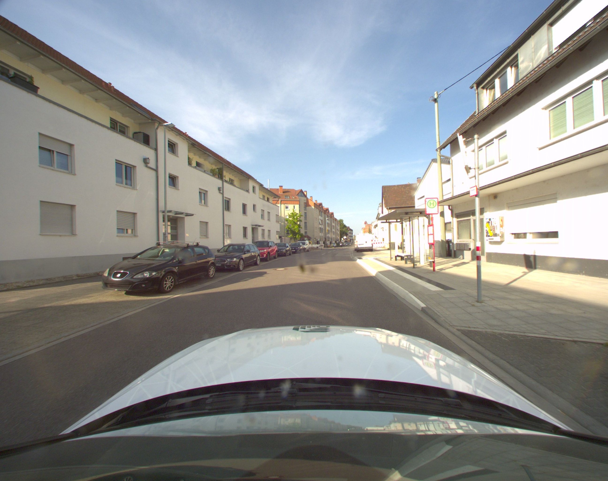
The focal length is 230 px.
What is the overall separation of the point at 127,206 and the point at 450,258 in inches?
719

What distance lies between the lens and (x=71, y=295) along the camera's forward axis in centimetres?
654

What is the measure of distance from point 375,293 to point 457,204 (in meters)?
9.42

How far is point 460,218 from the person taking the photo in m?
12.4

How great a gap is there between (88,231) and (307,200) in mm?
57810

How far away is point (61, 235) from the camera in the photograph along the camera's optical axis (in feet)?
32.4

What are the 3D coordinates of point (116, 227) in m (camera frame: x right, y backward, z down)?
(-10.35, -12.28, -0.63)

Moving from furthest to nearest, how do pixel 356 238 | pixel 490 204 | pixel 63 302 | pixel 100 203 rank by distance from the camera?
1. pixel 356 238
2. pixel 100 203
3. pixel 490 204
4. pixel 63 302

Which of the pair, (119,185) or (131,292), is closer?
(131,292)

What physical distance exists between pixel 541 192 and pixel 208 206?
21.0m

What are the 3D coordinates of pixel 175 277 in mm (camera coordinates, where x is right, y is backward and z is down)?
(-4307, -7356, 1239)

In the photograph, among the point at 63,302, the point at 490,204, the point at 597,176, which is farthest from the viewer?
the point at 490,204

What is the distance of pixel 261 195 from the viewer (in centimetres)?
3553

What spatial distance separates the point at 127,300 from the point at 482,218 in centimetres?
1407

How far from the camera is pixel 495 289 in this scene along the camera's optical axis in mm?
5618

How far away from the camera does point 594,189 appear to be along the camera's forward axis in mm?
6343

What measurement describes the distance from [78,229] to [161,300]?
8.20m

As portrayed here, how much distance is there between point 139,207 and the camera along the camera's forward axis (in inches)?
536

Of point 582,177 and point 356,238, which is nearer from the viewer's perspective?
point 582,177

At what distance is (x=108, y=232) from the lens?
11.8m

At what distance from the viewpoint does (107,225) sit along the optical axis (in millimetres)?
11821

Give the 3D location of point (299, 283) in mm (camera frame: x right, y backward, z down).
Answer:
(-294, -7975, 1547)

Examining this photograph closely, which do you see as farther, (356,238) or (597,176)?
(356,238)
